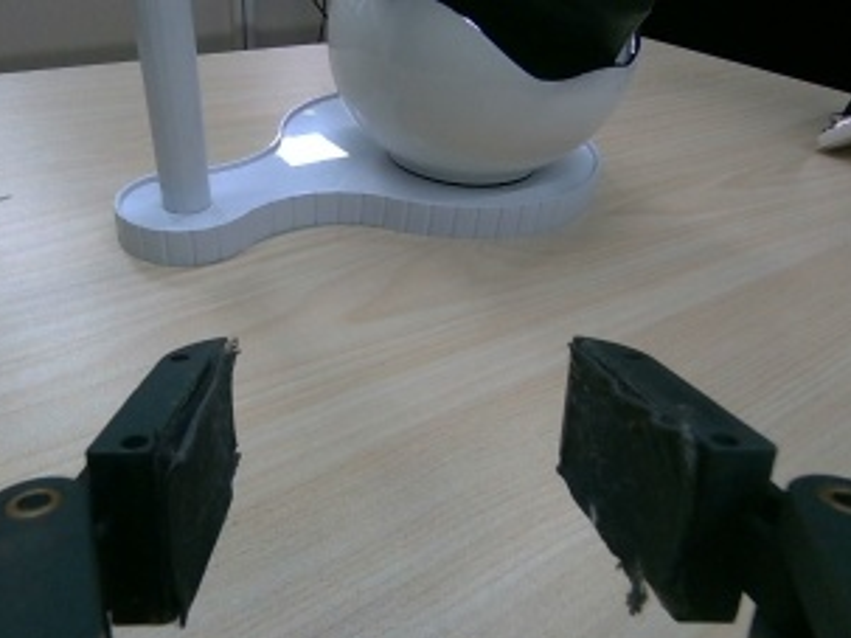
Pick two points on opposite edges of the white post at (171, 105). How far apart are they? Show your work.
True size ≈ 1.8 cm
Edges: (150, 108), (200, 103)
Size in pixels = √((200 - 150)² + (108 - 103)²) = 50 px
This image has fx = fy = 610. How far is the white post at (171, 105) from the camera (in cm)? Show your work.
Distance = focal length × true size / size in pixels = 610 × 1.8 / 50 = 22.0 cm
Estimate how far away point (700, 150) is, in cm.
37.4
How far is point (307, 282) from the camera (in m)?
0.237
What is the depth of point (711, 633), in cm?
13.7
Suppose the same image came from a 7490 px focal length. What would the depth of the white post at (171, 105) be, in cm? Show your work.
Distance = focal length × true size / size in pixels = 7490 × 1.8 / 50 = 269.6 cm
